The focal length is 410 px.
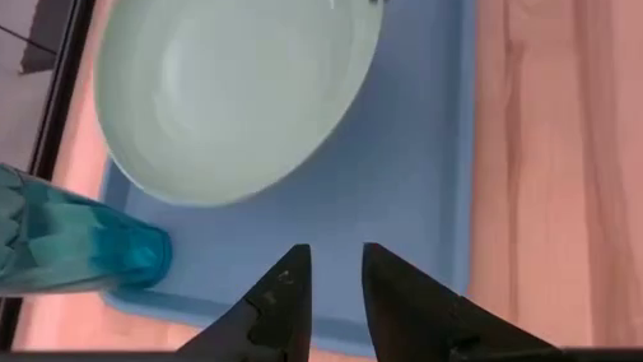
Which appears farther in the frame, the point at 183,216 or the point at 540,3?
the point at 183,216

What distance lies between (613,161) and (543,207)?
5.3 cm

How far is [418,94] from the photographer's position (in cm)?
34.3

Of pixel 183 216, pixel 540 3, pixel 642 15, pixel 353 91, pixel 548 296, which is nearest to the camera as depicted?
pixel 353 91

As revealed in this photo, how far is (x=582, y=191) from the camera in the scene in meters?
0.286

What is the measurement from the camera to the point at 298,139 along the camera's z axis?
27.0 cm

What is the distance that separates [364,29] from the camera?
0.260 metres

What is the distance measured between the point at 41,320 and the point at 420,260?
400 millimetres

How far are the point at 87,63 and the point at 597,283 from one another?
568mm

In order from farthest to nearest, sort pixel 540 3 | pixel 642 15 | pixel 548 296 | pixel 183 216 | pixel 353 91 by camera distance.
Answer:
pixel 183 216, pixel 540 3, pixel 642 15, pixel 548 296, pixel 353 91

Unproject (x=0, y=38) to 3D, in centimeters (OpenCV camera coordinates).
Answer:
(-176.2, -78.1, 217.1)

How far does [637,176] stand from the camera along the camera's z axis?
278 mm

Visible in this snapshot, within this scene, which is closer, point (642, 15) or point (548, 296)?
point (548, 296)

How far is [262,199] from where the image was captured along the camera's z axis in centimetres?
36.5

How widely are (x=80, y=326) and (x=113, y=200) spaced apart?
13.2 centimetres

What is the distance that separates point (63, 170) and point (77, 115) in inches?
2.73

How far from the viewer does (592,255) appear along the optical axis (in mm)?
274

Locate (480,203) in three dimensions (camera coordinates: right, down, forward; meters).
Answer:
(0.115, 0.016, 0.305)

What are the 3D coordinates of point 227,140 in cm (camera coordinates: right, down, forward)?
(-6.9, -2.9, 30.0)

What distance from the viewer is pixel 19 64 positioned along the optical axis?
2.042 m

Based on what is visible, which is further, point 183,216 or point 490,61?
point 183,216

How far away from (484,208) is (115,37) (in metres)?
0.318

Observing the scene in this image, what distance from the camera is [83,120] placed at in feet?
1.572
